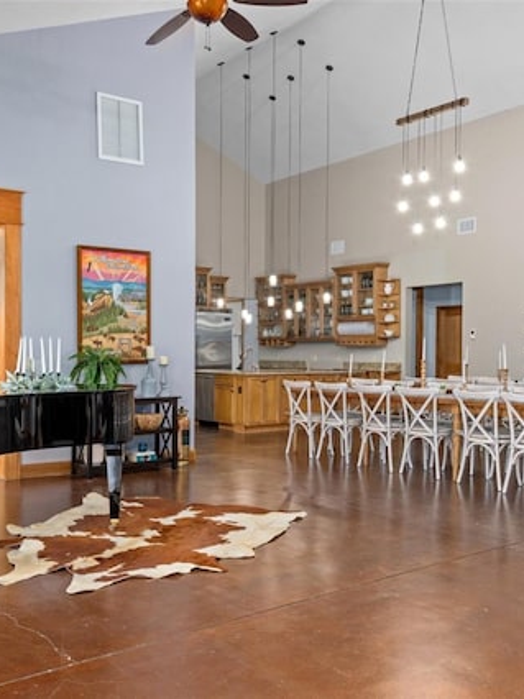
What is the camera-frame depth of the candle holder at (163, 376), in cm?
767.2
